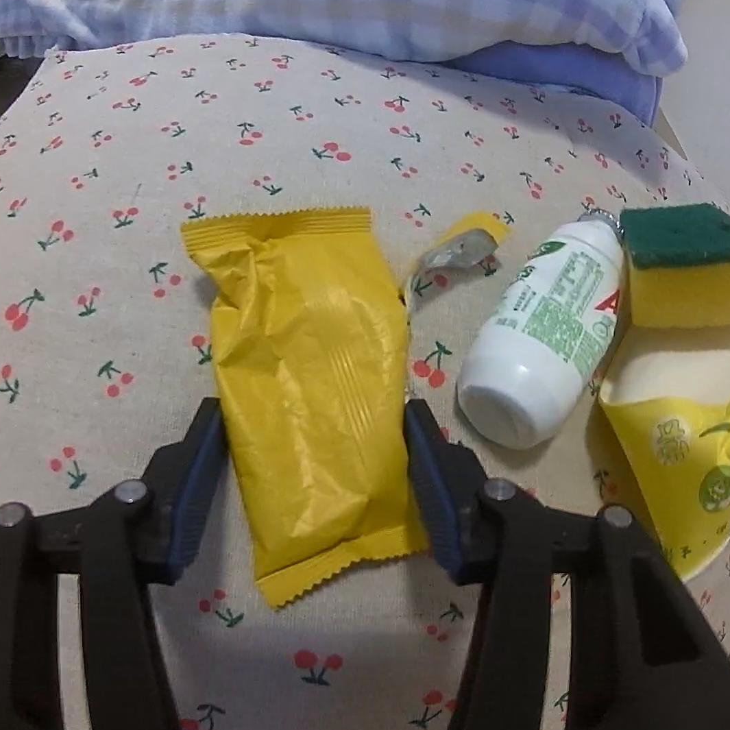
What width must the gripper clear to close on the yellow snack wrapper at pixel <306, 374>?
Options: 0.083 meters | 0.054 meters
0.054 meters

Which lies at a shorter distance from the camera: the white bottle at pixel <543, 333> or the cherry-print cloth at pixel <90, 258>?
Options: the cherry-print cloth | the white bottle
the white bottle

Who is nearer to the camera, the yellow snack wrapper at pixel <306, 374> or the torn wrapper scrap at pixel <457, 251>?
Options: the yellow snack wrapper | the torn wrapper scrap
the yellow snack wrapper

